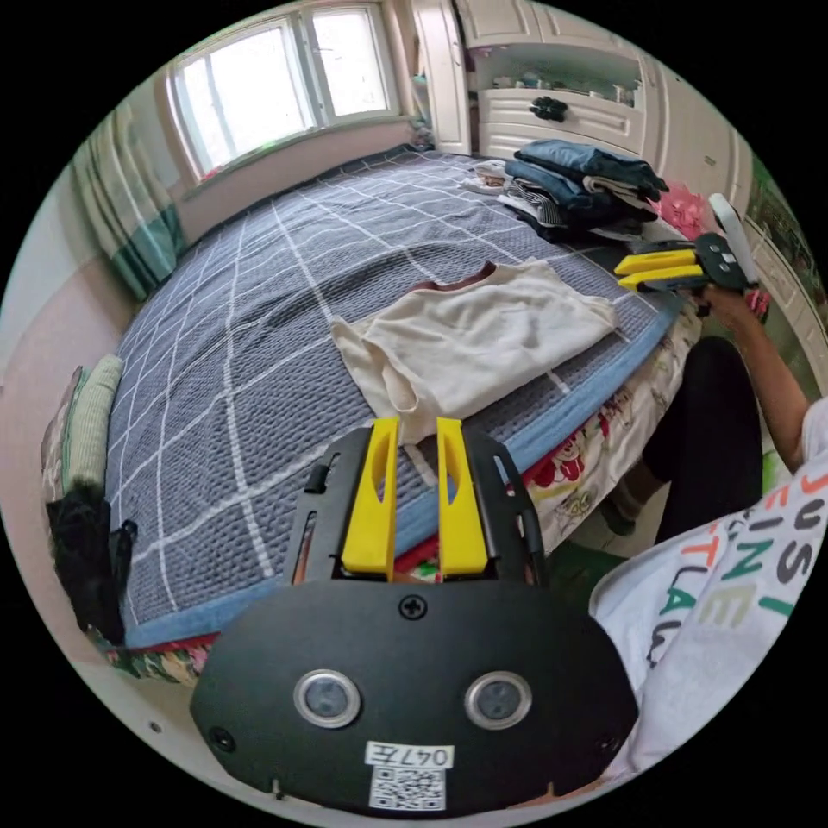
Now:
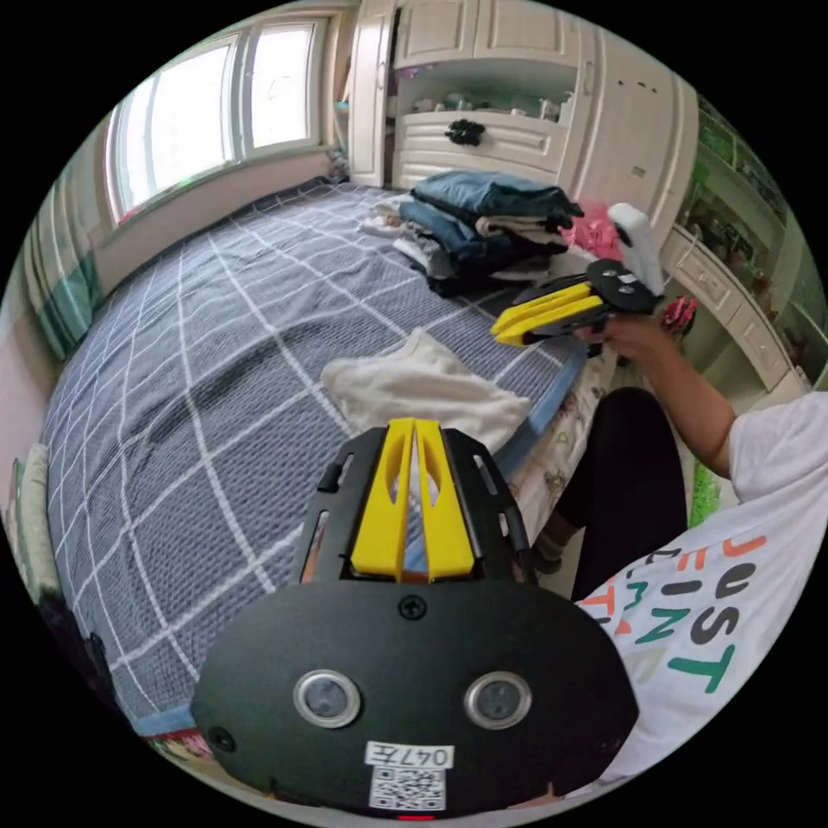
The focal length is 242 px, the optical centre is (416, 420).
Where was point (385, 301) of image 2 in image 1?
[500, 239]
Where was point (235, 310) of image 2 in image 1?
[352, 237]
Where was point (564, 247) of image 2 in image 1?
[654, 216]
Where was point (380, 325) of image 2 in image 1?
[500, 254]
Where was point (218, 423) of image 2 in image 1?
[350, 308]
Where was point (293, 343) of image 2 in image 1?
[421, 258]
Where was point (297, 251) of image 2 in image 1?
[402, 200]
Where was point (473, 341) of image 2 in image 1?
[583, 277]
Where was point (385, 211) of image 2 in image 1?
[483, 172]
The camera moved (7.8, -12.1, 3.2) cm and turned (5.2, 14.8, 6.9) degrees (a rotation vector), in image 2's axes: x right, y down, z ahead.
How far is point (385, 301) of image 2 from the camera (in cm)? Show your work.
In image 1: (500, 239)
Lens distortion: too large to triangulate
Estimated depth ≈ 43.1 cm
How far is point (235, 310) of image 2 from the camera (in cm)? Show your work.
In image 1: (352, 237)
Lens distortion: too large to triangulate
Estimated depth ≈ 40.5 cm
